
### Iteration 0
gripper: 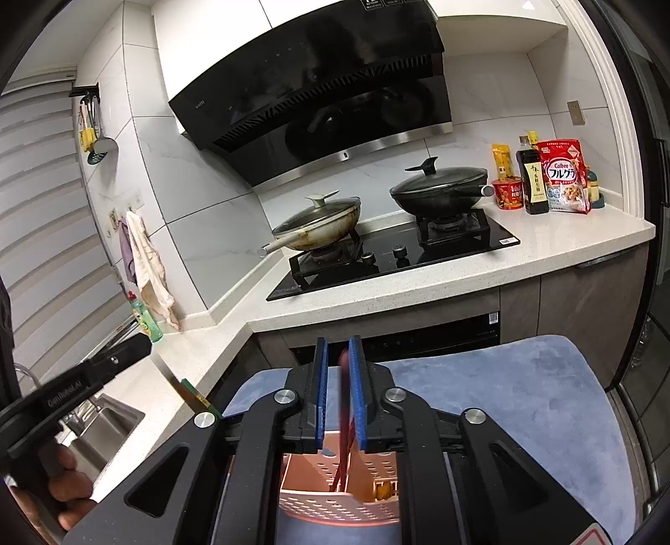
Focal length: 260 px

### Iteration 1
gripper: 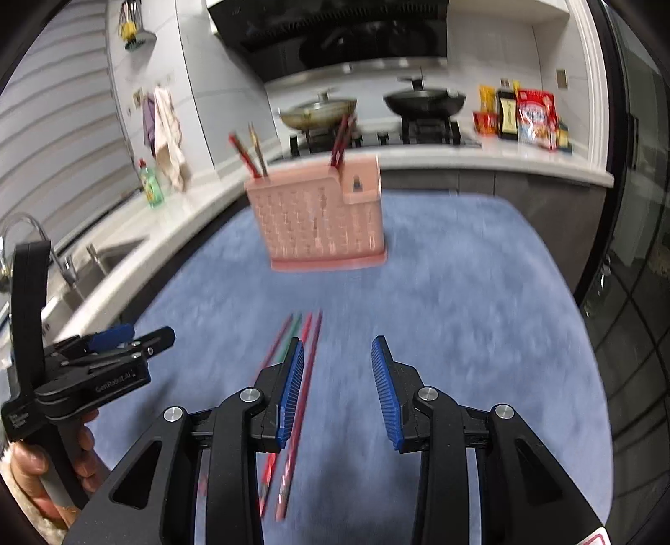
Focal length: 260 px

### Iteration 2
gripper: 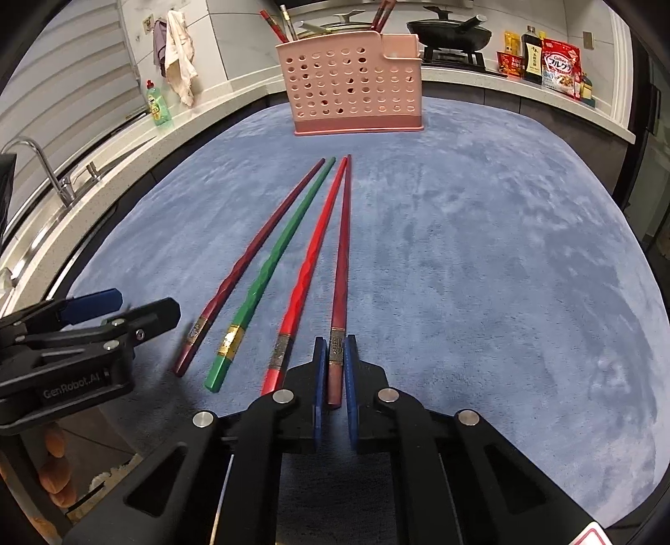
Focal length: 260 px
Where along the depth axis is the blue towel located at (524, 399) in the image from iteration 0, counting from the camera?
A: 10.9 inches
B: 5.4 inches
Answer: A: 10.9 inches
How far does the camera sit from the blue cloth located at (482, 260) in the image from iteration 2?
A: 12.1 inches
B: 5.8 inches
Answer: B: 5.8 inches
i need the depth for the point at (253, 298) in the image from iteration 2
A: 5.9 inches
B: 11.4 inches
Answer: A: 5.9 inches
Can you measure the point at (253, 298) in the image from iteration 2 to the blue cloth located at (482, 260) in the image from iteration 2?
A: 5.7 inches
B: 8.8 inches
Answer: A: 5.7 inches
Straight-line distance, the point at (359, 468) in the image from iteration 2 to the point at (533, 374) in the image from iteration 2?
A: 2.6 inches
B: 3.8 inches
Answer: B: 3.8 inches
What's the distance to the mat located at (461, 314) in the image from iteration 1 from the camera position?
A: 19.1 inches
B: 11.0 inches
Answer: B: 11.0 inches
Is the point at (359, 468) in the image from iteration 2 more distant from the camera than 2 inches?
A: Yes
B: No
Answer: A: Yes
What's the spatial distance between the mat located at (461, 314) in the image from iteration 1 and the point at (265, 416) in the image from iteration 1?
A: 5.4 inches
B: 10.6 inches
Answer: B: 10.6 inches
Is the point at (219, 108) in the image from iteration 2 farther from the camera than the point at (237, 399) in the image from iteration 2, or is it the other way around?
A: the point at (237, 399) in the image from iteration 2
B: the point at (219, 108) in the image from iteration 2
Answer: B: the point at (219, 108) in the image from iteration 2
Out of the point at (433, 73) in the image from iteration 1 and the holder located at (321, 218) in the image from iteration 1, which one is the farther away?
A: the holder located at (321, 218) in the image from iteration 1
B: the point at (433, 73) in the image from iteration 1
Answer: B: the point at (433, 73) in the image from iteration 1
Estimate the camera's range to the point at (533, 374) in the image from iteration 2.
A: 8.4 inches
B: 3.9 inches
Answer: B: 3.9 inches
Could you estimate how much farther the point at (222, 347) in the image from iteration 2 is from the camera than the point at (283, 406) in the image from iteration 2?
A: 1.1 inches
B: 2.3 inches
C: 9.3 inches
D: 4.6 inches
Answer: B: 2.3 inches
